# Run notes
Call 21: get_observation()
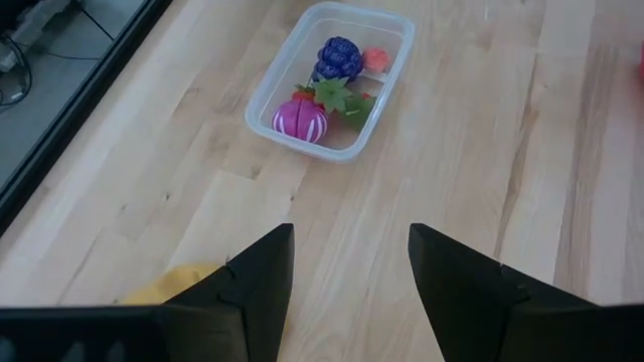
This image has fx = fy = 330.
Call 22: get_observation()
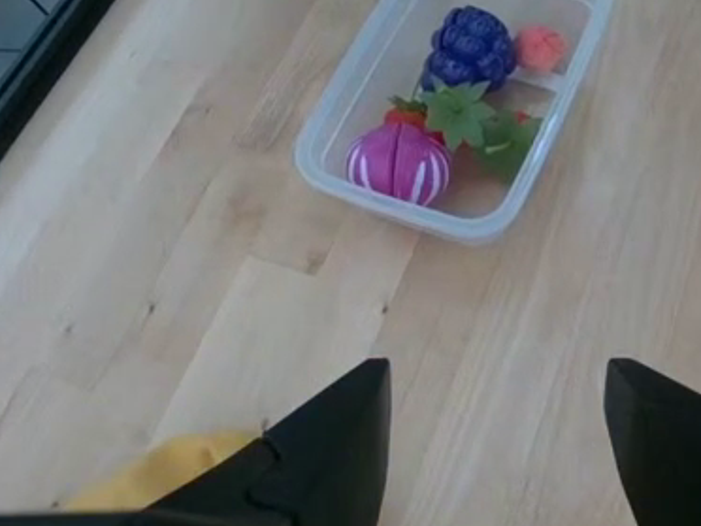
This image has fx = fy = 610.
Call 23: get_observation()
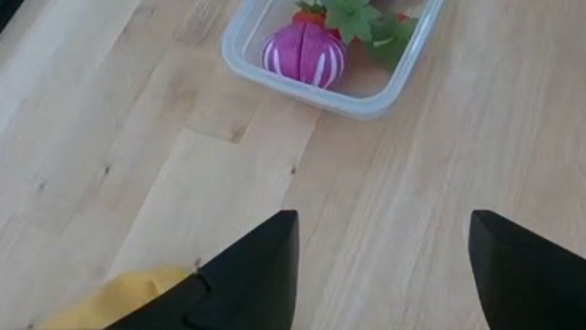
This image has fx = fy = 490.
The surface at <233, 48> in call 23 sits 31.4 centimeters from the camera.
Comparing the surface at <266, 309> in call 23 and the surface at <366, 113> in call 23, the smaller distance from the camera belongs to the surface at <266, 309> in call 23.
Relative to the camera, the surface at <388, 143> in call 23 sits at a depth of 31.8 centimeters.
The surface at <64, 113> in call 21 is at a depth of 40.1 centimeters.
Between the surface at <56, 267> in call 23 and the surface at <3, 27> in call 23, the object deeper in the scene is the surface at <3, 27> in call 23.
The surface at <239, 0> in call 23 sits 39.5 centimeters from the camera.
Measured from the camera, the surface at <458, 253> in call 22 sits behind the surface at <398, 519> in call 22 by 4.8 centimeters.
